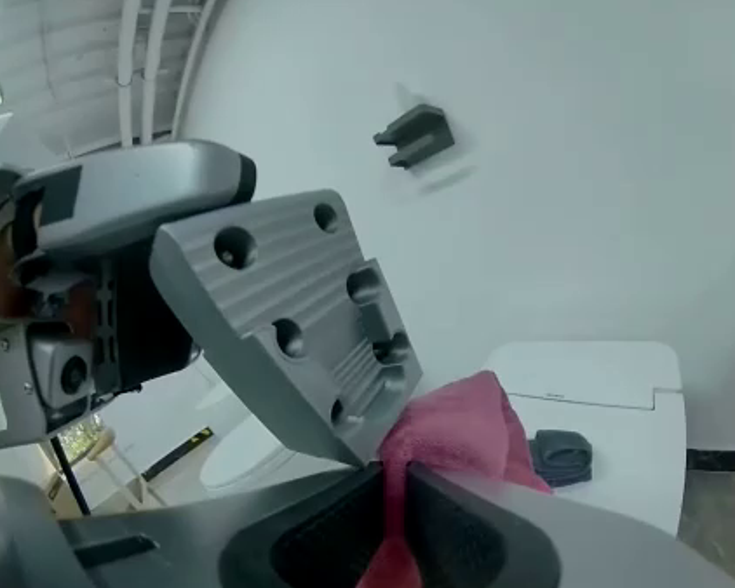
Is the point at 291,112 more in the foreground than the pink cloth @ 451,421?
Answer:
no
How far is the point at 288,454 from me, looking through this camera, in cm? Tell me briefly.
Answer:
The distance between the lens and the point at 288,454 is 64.3 cm.
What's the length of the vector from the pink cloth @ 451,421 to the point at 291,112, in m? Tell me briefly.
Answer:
distance from the pink cloth @ 451,421 to the point at 291,112 is roughly 1.184 m
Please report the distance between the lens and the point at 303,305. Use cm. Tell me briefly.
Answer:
The estimated depth of the point at 303,305 from the camera is 7.9 cm.
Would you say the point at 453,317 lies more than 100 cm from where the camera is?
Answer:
no
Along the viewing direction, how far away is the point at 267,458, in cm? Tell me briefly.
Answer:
Seen from the camera, the point at 267,458 lies at a depth of 61.6 cm.
